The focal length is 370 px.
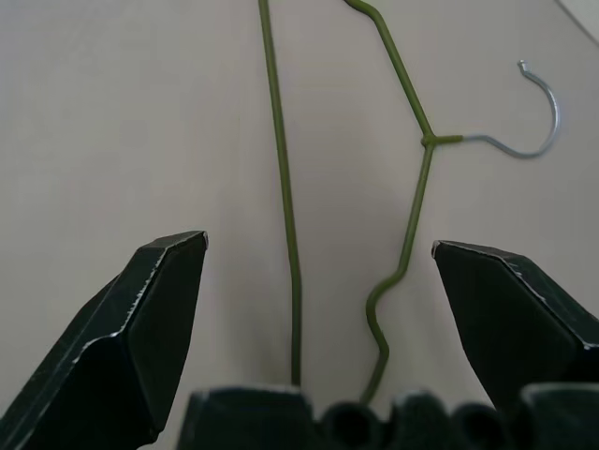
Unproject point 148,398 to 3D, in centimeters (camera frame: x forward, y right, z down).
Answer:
(6.2, -2.5, 3.0)

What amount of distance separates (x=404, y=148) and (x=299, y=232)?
6.5cm

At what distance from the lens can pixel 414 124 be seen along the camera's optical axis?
175 mm

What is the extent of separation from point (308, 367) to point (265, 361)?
17mm

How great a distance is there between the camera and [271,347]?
0.470 ft

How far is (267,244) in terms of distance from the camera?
0.496 ft

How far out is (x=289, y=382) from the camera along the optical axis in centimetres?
14.3

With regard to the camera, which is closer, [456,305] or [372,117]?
[456,305]

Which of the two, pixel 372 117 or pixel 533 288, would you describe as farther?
pixel 372 117

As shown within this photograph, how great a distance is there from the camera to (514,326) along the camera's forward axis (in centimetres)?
6.8

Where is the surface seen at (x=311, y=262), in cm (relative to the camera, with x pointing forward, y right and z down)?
(15.3, 0.7, 1.7)

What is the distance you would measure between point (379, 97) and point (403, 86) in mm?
15

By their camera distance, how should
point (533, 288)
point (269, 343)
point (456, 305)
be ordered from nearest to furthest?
1. point (533, 288)
2. point (456, 305)
3. point (269, 343)

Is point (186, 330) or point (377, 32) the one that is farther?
point (377, 32)

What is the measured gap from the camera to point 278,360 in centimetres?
14.3

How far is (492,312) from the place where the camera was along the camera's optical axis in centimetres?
7.4

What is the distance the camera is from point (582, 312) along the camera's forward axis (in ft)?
0.20

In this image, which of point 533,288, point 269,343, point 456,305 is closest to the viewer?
point 533,288

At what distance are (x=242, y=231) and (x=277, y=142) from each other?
0.136ft

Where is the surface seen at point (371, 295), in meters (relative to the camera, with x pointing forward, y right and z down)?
(0.155, 0.032, 0.031)

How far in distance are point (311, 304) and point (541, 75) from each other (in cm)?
17.6

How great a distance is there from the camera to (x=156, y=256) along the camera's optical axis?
7.2cm
